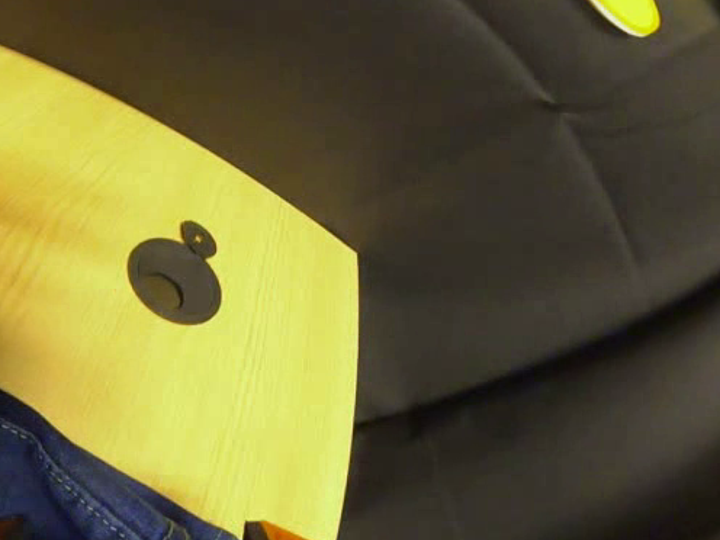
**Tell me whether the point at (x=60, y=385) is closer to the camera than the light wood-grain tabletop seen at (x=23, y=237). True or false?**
true

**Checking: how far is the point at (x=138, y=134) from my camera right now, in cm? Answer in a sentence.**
From the lens, the point at (x=138, y=134) is about 28.7 centimetres away.

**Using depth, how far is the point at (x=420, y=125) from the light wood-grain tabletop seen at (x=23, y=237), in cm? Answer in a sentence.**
A straight line from the point at (x=420, y=125) to the light wood-grain tabletop seen at (x=23, y=237) would be 23.6 centimetres long.

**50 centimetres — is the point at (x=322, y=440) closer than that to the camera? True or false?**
true

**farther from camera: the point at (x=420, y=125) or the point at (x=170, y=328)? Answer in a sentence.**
Of the two, the point at (x=420, y=125) and the point at (x=170, y=328), the farther is the point at (x=420, y=125).

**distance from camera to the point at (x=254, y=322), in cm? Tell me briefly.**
The depth of the point at (x=254, y=322) is 25.1 centimetres.

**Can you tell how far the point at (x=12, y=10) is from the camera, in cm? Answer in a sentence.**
Seen from the camera, the point at (x=12, y=10) lies at a depth of 21.4 centimetres.

